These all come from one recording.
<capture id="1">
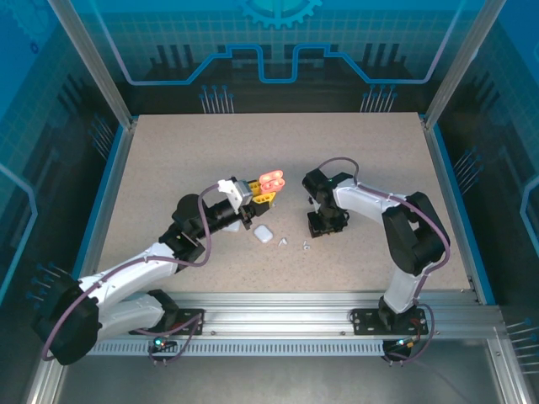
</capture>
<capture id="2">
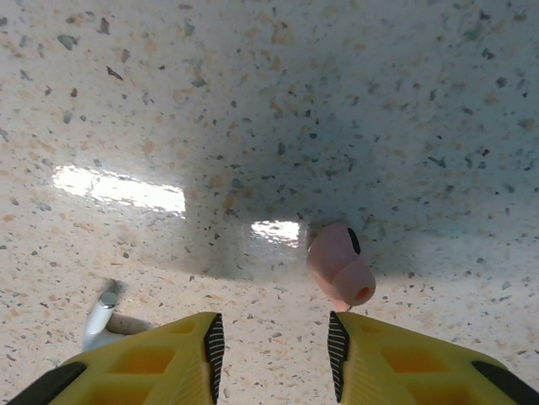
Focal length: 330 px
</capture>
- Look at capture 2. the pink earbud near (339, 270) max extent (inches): 0.9
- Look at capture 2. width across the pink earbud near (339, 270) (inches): 0.6
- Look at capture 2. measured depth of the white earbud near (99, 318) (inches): 4.3
